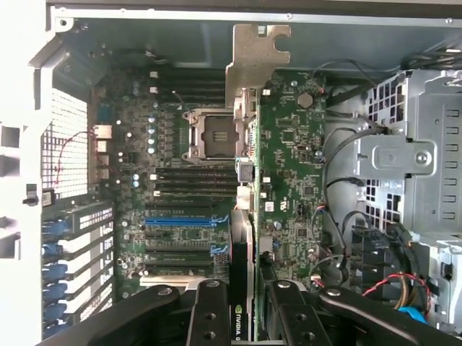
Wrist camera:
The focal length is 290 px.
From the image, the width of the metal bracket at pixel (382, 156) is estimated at five centimetres.
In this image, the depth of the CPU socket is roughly thirty-eight centimetres.
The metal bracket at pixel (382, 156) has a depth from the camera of thirty-one centimetres.
